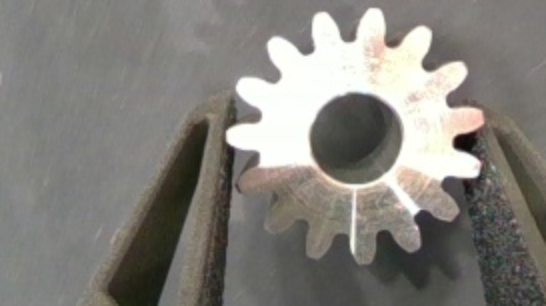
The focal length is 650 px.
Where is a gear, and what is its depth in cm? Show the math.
Position in the image: (347, 189)
Edge pixels: (324, 12), (381, 230)
Size in pixels = sqrt((381 - 324)^2 + (230 - 12)^2) = 225 px
Physical size ≈ 3.7 cm
Depth = focal length * physical size / size in pixels = 650 * 3.7 / 225 = 10.7 cm
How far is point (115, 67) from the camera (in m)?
0.154
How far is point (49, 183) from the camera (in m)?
0.156
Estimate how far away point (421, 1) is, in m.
0.154
